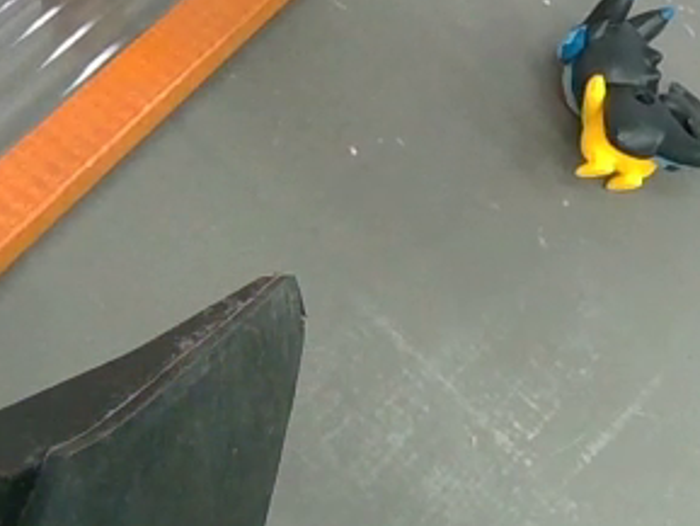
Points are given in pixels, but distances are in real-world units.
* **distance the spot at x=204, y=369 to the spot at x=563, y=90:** 243 mm
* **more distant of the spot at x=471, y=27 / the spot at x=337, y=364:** The spot at x=471, y=27
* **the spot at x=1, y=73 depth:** 284 mm
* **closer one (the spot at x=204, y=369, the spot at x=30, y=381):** The spot at x=204, y=369
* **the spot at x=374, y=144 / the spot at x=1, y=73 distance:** 108 mm
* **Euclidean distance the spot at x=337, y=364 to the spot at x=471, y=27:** 129 mm
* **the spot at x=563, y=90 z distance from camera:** 328 mm
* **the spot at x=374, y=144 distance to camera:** 307 mm
